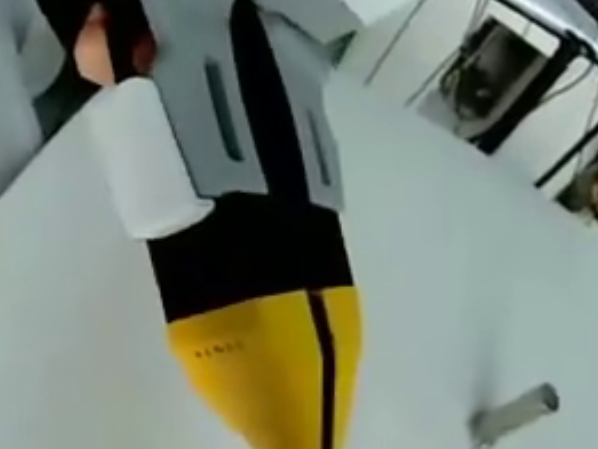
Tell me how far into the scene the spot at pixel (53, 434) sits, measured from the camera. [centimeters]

Approximately 19.8 cm.

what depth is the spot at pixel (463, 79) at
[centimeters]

247.7 cm, roughly.

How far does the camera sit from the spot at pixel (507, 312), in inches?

Its depth is about 15.3 in.

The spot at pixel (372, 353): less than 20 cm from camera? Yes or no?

no

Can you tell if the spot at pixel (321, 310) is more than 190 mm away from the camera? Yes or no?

no

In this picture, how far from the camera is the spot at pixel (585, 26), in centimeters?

It's 52.2 cm away.

